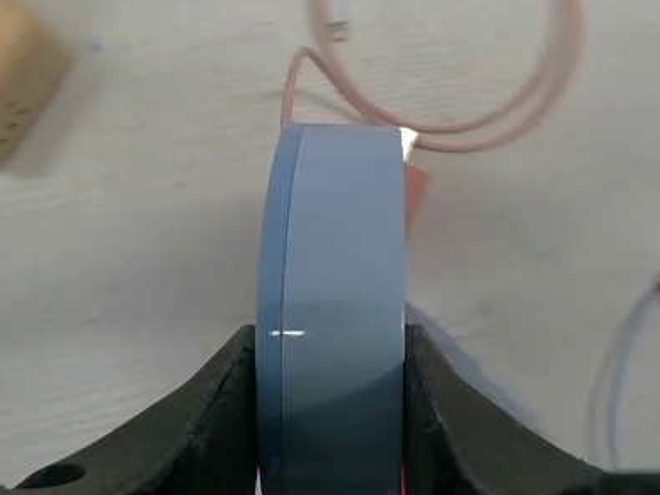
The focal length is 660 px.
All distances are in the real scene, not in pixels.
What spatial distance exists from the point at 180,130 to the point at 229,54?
37 mm

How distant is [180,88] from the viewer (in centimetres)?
26.9

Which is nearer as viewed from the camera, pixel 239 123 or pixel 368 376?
pixel 368 376

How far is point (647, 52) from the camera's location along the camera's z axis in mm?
301

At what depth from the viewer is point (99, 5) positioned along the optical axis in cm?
26.2

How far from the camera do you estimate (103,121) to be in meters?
0.27

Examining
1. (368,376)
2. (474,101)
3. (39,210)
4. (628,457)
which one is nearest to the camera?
(368,376)

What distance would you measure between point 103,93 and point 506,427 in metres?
0.23

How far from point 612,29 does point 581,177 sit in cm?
7.2

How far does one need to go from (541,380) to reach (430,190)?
105mm

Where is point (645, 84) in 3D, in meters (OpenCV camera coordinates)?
(0.152, -0.078, 0.302)

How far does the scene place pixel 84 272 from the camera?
0.882ft

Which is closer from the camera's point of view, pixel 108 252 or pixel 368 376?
pixel 368 376

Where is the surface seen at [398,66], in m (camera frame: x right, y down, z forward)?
(0.030, -0.079, 0.283)

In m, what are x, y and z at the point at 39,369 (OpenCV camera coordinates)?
(-0.115, 0.049, 0.269)

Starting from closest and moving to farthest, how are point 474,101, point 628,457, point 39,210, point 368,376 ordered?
1. point 368,376
2. point 39,210
3. point 474,101
4. point 628,457

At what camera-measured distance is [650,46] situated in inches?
11.84

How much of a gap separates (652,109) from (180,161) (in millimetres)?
221

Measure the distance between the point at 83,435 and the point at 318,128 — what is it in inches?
7.61

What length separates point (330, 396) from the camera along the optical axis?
11.9 centimetres

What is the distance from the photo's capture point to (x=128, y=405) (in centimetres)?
27.5

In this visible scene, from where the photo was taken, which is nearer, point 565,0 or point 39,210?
point 39,210

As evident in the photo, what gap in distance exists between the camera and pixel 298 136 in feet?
0.45
